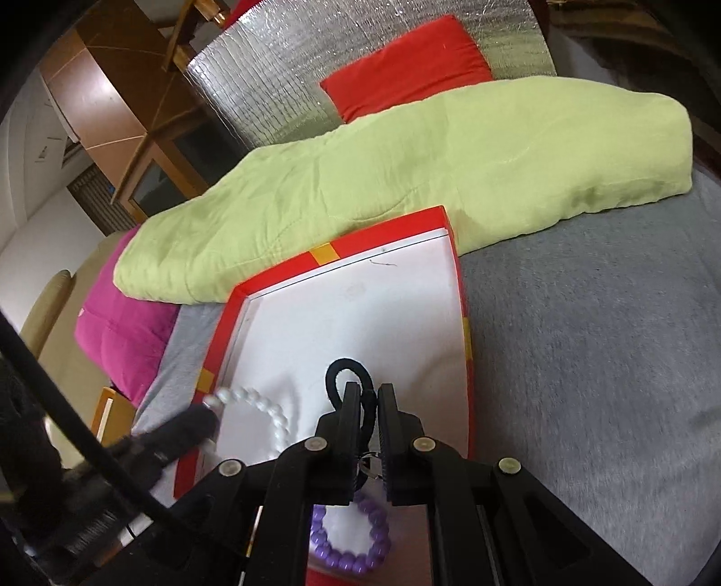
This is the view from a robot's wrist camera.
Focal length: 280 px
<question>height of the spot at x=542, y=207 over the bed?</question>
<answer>1.0 in</answer>
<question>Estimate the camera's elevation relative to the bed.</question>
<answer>6.2 in</answer>
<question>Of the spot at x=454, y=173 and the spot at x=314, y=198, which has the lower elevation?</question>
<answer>The spot at x=454, y=173</answer>
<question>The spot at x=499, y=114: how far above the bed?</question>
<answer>3.2 in</answer>
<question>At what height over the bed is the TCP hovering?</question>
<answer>1.8 in</answer>
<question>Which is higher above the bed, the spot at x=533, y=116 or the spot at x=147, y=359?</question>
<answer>The spot at x=533, y=116</answer>
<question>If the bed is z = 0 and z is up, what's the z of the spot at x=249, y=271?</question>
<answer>1.7 in</answer>
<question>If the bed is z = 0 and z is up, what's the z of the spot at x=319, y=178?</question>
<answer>3.3 in</answer>
